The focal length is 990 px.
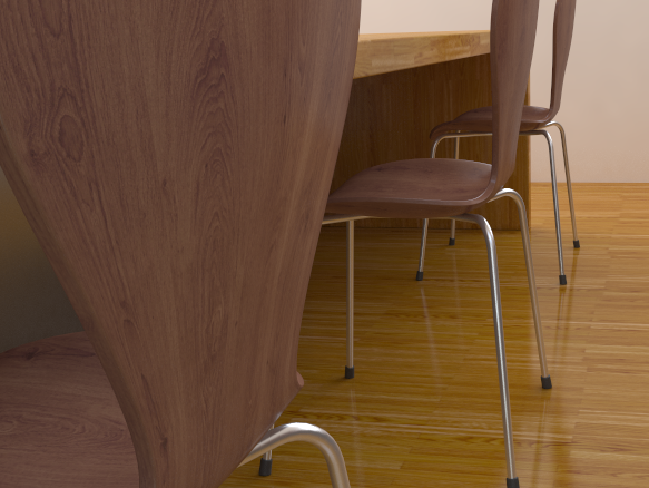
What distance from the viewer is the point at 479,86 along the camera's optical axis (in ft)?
9.70

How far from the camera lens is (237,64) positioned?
1.44 ft

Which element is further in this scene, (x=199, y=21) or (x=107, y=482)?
(x=107, y=482)

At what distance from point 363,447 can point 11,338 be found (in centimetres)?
70

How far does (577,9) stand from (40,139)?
12.0 ft

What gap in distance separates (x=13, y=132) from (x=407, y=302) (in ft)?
6.52

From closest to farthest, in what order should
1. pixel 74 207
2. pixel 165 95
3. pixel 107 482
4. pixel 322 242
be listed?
pixel 74 207 → pixel 165 95 → pixel 107 482 → pixel 322 242

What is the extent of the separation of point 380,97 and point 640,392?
1.63m

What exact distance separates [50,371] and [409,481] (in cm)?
75

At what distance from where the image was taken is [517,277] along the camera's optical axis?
96.2 inches

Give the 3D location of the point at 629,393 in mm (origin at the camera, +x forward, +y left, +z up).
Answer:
(1639, -519, -255)

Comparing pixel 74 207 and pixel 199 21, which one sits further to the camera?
pixel 199 21

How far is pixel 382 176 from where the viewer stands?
164cm

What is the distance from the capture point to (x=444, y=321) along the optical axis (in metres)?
2.12

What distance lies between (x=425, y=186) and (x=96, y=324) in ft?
4.03

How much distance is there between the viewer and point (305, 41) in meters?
0.51

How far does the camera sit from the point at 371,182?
63.9 inches

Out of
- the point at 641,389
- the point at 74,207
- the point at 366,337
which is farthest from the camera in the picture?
the point at 366,337

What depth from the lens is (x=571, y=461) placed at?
140 cm

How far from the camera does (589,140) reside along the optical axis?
3.81 meters

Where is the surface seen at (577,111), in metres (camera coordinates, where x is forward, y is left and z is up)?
(3.80, -0.99, 0.52)

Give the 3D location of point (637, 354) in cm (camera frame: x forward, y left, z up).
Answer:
(183, -59, -21)

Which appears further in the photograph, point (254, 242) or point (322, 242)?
point (322, 242)
